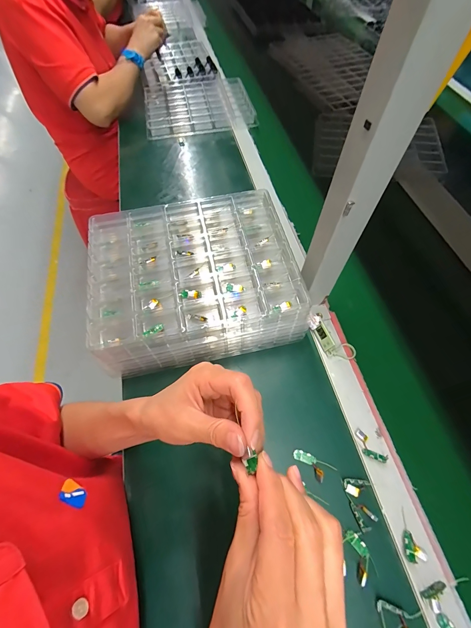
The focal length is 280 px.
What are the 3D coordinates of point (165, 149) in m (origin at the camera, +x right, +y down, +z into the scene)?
(-0.178, -0.418, 0.718)

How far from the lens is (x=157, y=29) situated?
724 millimetres

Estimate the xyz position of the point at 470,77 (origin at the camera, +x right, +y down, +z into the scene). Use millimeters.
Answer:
(883, -890, 1065)

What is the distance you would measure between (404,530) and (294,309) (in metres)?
0.28

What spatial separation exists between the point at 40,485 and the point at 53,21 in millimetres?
912

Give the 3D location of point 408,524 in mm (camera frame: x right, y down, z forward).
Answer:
(201, 245, 330)

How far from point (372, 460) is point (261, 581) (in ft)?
0.90

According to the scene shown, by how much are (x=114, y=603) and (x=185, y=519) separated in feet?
0.36

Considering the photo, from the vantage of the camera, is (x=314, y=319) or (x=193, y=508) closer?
(x=193, y=508)

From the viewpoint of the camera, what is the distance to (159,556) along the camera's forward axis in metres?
0.32

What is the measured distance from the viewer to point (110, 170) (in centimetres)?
92.5

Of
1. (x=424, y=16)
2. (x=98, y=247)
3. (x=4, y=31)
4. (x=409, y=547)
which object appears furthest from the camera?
(x=4, y=31)

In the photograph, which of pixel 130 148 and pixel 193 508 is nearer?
pixel 193 508

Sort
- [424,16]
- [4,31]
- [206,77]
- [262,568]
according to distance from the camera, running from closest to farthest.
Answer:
[262,568] → [424,16] → [4,31] → [206,77]

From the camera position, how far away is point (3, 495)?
0.21 metres

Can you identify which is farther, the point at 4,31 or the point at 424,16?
the point at 4,31

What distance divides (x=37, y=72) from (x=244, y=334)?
31.90 inches

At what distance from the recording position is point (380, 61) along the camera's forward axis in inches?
8.54

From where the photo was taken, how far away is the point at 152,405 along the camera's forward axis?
0.24m

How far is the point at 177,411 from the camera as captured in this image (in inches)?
8.66

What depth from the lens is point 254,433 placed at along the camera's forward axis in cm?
19.2

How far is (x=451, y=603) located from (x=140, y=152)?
95.6cm

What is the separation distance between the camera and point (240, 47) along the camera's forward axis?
1.08 meters
